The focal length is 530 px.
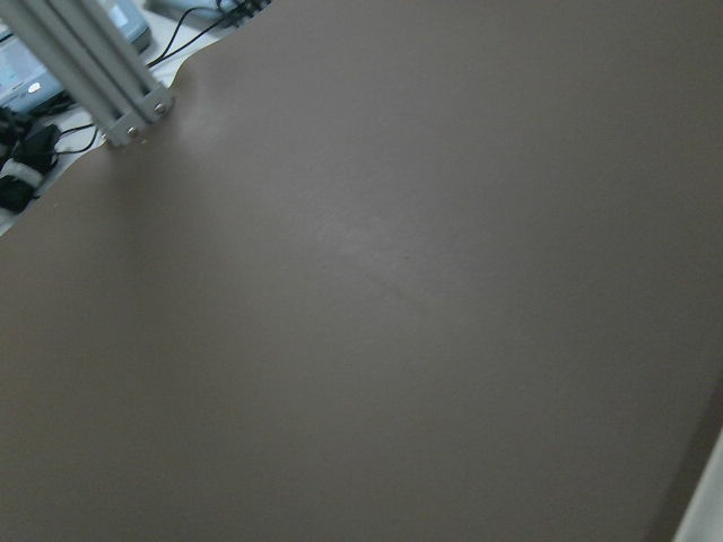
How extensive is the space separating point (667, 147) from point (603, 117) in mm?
46

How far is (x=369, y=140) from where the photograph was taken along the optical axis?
401 millimetres

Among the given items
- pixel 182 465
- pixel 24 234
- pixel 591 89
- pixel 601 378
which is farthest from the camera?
pixel 24 234

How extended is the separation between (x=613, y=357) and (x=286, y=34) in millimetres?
404

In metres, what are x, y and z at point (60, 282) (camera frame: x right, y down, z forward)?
(-0.234, 0.007, 0.406)

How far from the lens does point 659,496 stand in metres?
0.242

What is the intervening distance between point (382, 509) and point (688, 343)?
181mm

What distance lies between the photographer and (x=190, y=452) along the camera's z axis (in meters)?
0.311

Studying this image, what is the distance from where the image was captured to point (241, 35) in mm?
514

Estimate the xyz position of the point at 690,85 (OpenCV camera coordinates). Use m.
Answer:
(0.223, -0.128, 0.355)

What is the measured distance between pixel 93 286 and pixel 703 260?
16.02 inches

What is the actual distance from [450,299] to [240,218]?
0.173m

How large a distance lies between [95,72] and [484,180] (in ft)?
1.065

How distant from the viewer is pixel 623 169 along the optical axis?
0.334 metres

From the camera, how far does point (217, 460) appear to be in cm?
30.5

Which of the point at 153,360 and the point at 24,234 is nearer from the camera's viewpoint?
the point at 153,360

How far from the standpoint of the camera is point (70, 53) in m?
0.409

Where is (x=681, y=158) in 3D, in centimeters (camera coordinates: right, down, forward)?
(20.0, -7.2, 32.8)

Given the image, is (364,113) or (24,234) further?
(24,234)

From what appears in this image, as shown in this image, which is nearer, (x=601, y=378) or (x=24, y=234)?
(x=601, y=378)

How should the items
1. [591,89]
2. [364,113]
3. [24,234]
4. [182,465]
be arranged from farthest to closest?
[24,234] > [364,113] > [591,89] > [182,465]

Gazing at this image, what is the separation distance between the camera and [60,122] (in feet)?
2.267

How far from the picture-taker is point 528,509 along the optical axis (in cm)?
25.3
